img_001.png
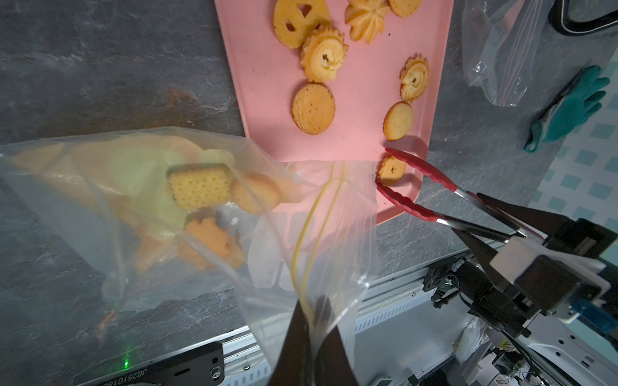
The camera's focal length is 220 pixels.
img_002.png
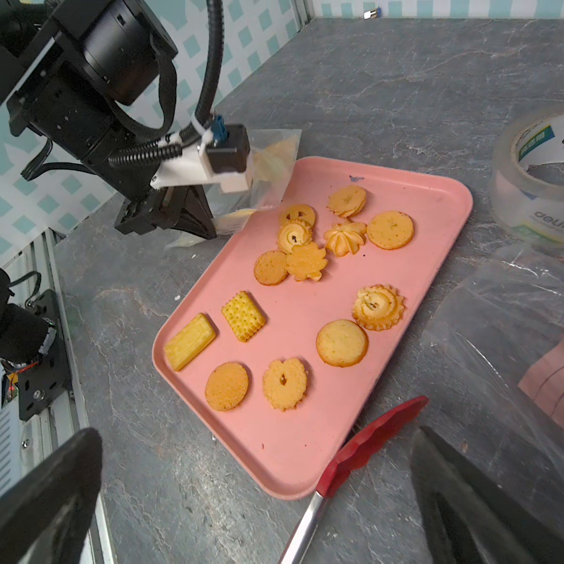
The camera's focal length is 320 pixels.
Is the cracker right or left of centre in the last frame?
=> left
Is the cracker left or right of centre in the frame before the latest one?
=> left
